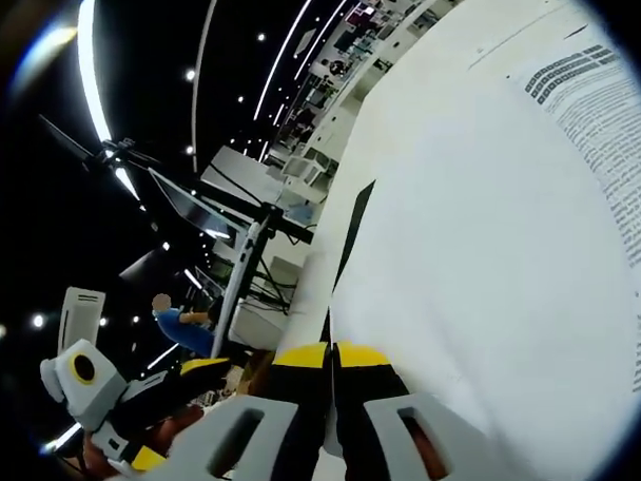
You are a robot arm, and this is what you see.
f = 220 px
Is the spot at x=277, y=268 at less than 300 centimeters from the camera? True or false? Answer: true
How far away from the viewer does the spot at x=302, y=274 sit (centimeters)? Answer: approx. 46.8 centimeters
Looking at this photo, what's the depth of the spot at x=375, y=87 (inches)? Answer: approx. 29.2 inches
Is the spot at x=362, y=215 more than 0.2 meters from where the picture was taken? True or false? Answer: true
